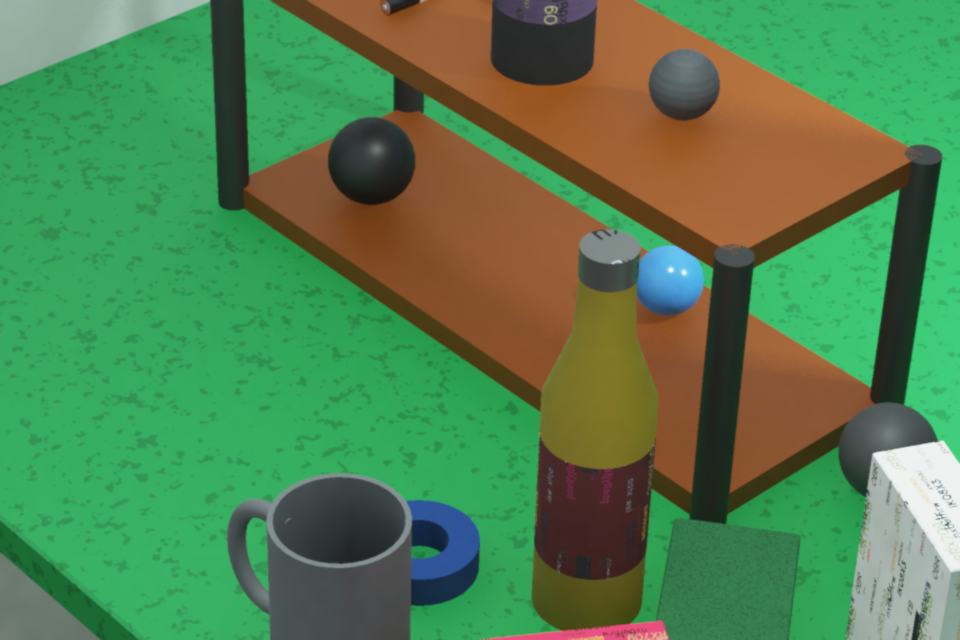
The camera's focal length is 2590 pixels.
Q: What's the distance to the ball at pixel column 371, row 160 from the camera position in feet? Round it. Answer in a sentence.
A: In this image, the depth of the ball at pixel column 371, row 160 is roughly 5 ft.
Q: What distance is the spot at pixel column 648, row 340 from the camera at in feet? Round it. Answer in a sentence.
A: Seen from the camera, the spot at pixel column 648, row 340 lies at a depth of 5 ft.
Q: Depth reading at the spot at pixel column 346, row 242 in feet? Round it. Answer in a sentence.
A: Along the camera's viewing axis, the spot at pixel column 346, row 242 is 5 ft out.
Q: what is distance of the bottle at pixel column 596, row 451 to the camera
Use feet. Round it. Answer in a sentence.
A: From the lens, the bottle at pixel column 596, row 451 is about 4 ft away.
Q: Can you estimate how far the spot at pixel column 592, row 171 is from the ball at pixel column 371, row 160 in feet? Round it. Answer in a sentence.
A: A straight line from the ball at pixel column 371, row 160 to the spot at pixel column 592, row 171 would be 1 ft long.
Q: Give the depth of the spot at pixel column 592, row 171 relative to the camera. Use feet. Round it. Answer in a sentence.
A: From the lens, the spot at pixel column 592, row 171 is about 5 ft away.
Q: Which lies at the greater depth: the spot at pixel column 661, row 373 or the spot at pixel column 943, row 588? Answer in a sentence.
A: Between the spot at pixel column 661, row 373 and the spot at pixel column 943, row 588, the object deeper in the scene is the spot at pixel column 661, row 373.
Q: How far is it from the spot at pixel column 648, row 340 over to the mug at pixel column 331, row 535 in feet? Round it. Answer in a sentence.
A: The distance from the spot at pixel column 648, row 340 to the mug at pixel column 331, row 535 is 1 ft.
